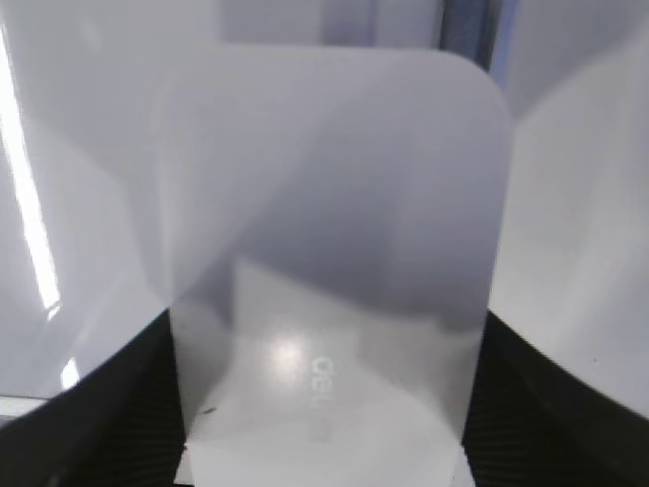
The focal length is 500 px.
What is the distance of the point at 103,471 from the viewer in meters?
0.068

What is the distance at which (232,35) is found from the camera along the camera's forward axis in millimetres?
147

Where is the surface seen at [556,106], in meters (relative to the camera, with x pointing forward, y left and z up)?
(0.153, -0.070, 0.036)

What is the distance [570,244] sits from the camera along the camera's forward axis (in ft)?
0.569

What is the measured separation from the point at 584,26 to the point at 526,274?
3.25 inches

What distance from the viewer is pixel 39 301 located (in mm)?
191

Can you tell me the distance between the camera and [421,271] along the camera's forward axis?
3.59 inches

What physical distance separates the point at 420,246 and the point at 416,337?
1.9 cm

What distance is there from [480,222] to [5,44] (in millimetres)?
150

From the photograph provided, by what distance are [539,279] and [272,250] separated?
12.6 centimetres

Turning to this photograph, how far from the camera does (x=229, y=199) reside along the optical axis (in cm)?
8.6

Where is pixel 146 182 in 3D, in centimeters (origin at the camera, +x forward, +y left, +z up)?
(16.9, 6.1, 1.5)

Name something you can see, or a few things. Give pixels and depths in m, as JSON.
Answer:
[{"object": "white eraser", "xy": [335, 203], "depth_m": 0.086}]

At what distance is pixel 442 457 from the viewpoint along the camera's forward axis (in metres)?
0.109

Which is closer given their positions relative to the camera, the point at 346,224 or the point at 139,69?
the point at 346,224

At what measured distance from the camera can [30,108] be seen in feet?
0.525

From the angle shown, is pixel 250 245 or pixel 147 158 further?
pixel 147 158
